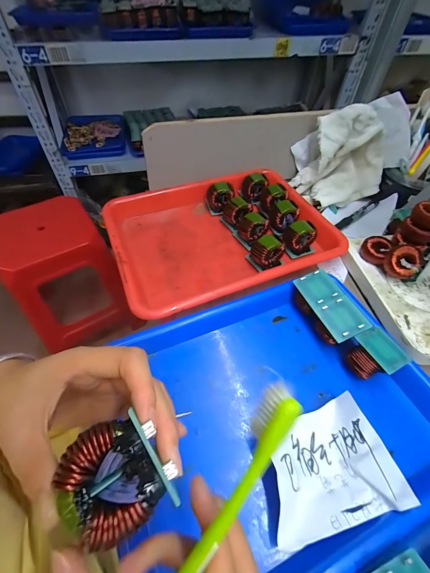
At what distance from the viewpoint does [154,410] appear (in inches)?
5.40

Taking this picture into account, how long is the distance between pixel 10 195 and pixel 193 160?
1034 mm

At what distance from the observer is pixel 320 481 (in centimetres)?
25.6

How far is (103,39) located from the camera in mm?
794

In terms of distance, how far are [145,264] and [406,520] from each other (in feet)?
1.29

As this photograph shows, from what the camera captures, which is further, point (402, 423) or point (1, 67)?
point (1, 67)

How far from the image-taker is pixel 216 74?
1.01 metres

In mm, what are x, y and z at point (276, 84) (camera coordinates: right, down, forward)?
(294, -975, 1264)

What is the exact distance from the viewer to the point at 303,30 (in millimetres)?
994

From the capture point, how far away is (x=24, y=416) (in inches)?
5.78

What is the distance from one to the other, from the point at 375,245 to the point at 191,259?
27.7cm

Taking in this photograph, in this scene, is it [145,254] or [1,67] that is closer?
[145,254]

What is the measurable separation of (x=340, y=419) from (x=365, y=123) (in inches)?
18.59

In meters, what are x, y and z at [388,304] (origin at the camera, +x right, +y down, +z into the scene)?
(0.228, 0.023, 0.359)

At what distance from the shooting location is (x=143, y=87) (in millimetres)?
1051

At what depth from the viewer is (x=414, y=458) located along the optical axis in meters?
0.28

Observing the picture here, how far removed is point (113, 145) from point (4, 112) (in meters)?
0.61

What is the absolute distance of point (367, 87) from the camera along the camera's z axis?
1.458 ft

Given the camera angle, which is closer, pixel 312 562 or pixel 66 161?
pixel 312 562

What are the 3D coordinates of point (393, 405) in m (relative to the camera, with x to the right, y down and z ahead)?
(0.195, 0.130, 0.302)

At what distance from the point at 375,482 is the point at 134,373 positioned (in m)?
0.24

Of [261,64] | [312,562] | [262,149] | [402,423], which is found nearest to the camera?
[312,562]

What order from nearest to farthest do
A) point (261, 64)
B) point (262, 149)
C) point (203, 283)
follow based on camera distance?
point (203, 283) → point (262, 149) → point (261, 64)
